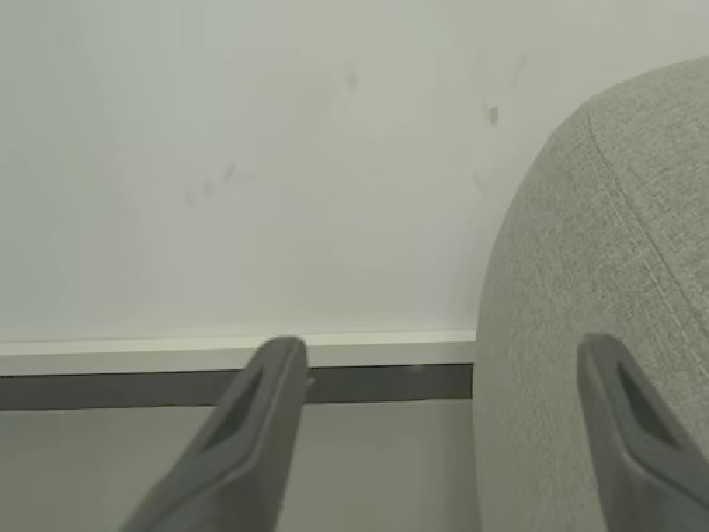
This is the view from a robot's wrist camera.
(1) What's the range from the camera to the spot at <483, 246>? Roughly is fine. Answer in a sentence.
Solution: The spot at <483, 246> lies at roughly 49 cm from the camera.
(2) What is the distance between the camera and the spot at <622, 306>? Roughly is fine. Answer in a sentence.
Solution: The spot at <622, 306> sits 18 cm from the camera.
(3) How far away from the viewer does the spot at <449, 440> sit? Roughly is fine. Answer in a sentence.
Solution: From where the picture was taken, the spot at <449, 440> is about 52 cm away.
